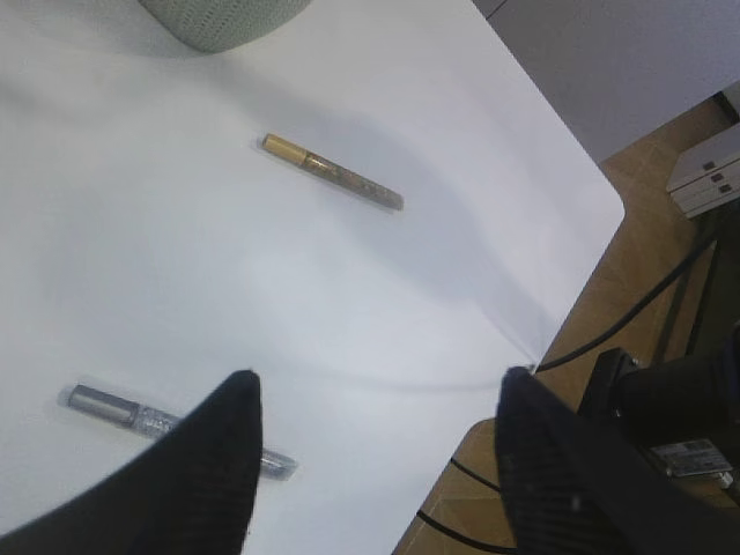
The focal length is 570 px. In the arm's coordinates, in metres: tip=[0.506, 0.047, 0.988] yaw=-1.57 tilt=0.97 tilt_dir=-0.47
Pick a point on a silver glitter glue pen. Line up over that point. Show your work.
Silver glitter glue pen: at (128, 412)
Going straight down, the gripper lands at: (128, 483)
Error right in the picture ≈ -0.009 m
Error up in the picture ≈ 0.033 m
Picture right, in the arm's axes = (cos(yaw), sin(yaw)) = (cos(-1.57), sin(-1.57)) = (0.001, -1.000)
Picture up, in the arm's axes = (-sin(yaw), cos(yaw)) = (1.000, 0.001)
Move = error right * picture right + error up * picture up = -0.009 * (0.001, -1.000) + 0.033 * (1.000, 0.001) = (0.033, 0.009) m
Target = tip + move = (0.506, 0.047) + (0.033, 0.009) = (0.539, 0.056) m
Length of the move = sqrt(0.033^2 + 0.009^2) = 0.034 m
Lined up to begin with (within 0.02 m)? 0.034 >= 0.02, so no
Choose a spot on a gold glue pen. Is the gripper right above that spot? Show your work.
Gold glue pen: at (332, 172)
Going straight down, the gripper lands at: (128, 483)
Error right in the picture ≈ 0.105 m
Error up in the picture ≈ 0.230 m
Picture right, in the arm's axes = (cos(yaw), sin(yaw)) = (cos(-1.57), sin(-1.57)) = (0.001, -1.000)
Picture up, in the arm's axes = (-sin(yaw), cos(yaw)) = (1.000, 0.001)
Move = error right * picture right + error up * picture up = 0.105 * (0.001, -1.000) + 0.230 * (1.000, 0.001) = (0.230, -0.105) m
Target = tip + move = (0.506, 0.047) + (0.230, -0.105) = (0.736, -0.058) m
Length of the move = sqrt(0.230^2 + (-0.105)^2) = 0.253 m
Lined up (within 0.02 m)? 0.253 >= 0.02, so no
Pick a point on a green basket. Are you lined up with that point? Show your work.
Green basket: at (221, 17)
Going straight down, the gripper lands at: (128, 483)
Error right in the picture ≈ -0.004 m
Error up in the picture ≈ 0.293 m
Picture right, in the arm's axes = (cos(yaw), sin(yaw)) = (cos(-1.57), sin(-1.57)) = (0.001, -1.000)
Picture up, in the arm's axes = (-sin(yaw), cos(yaw)) = (1.000, 0.001)
Move = error right * picture right + error up * picture up = -0.004 * (0.001, -1.000) + 0.293 * (1.000, 0.001) = (0.293, 0.004) m
Target = tip + move = (0.506, 0.047) + (0.293, 0.004) = (0.799, 0.051) m
Length of the move = sqrt(0.293^2 + 0.004^2) = 0.293 m
Lined up (within 0.02 m)? 0.293 >= 0.02, so no
